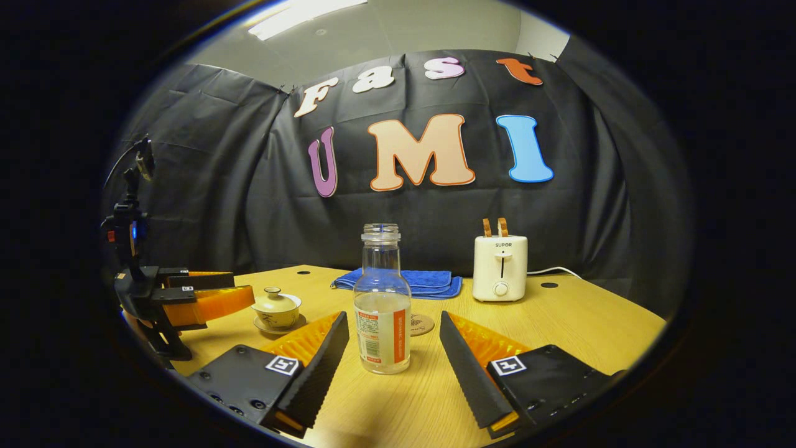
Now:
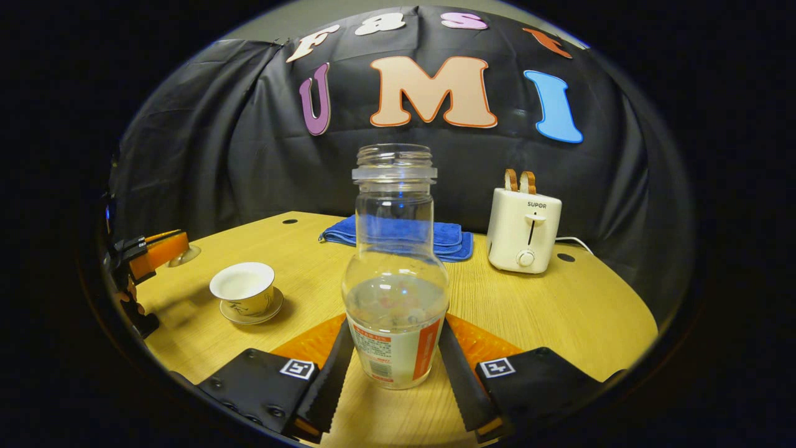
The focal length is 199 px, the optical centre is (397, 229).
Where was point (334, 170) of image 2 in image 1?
[341, 229]
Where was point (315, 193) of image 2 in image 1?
[325, 247]
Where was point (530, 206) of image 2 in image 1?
[498, 247]
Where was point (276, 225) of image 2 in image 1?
[291, 275]
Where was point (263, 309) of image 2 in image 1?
[289, 325]
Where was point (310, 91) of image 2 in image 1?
[318, 153]
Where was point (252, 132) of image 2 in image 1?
[268, 188]
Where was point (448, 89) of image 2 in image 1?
[432, 151]
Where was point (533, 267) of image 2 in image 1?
[510, 295]
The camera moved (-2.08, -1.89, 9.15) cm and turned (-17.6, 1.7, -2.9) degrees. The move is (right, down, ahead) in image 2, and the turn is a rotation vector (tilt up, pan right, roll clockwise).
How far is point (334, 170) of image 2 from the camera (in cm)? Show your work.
Match in image 1: (341, 229)
Lens distortion: too large to triangulate
Estimated depth ≈ 58.0 cm
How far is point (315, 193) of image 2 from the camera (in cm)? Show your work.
Match in image 1: (325, 247)
Lens distortion: too large to triangulate
Estimated depth ≈ 63.9 cm
